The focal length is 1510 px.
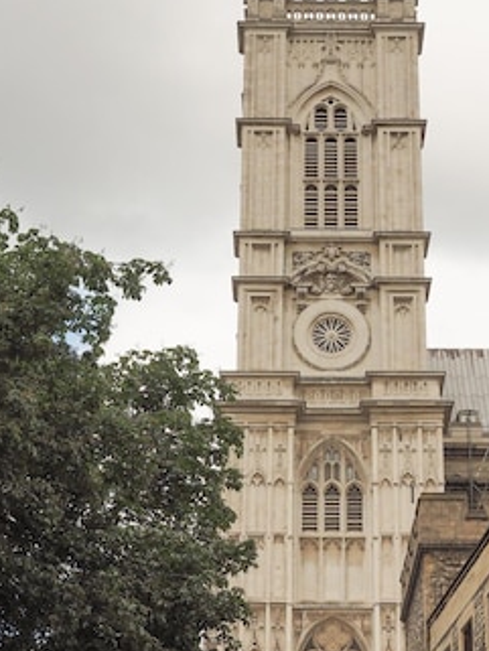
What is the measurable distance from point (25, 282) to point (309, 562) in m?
41.1

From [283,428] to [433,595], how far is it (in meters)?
30.5

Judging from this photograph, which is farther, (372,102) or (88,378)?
(372,102)

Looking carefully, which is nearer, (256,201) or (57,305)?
(57,305)

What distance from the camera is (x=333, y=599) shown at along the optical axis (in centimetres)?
5772

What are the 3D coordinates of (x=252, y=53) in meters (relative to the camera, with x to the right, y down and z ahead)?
(0.37, -12.29, 68.51)

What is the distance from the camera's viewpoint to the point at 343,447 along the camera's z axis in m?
60.5

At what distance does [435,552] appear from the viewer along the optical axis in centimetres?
2955

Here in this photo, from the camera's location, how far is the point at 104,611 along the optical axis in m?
18.1

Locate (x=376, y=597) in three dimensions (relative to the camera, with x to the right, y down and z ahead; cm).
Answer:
(497, 1024, 5685)

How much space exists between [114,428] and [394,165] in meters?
47.6

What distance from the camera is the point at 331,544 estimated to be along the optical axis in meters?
58.8

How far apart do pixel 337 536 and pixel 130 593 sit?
4020 cm

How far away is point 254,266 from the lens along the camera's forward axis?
6369cm

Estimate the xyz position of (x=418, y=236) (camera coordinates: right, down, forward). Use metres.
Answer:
(7.39, -3.78, 63.90)

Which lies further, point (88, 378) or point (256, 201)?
point (256, 201)

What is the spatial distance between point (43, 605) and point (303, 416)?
141 feet

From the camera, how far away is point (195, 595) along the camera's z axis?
20309mm

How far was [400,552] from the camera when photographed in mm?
57629

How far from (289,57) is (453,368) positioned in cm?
1637

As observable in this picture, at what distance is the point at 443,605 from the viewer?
1097 inches
